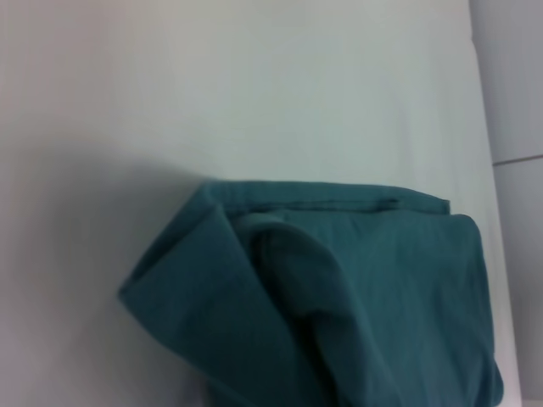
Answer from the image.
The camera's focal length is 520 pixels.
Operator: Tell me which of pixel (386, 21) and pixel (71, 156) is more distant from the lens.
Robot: Pixel (386, 21).
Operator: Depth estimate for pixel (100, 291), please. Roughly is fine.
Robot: 8 inches.
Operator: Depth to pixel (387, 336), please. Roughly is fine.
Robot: 14 inches.
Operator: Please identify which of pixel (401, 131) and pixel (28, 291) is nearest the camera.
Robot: Pixel (28, 291).
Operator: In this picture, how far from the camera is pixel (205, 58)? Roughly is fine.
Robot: 10 inches.
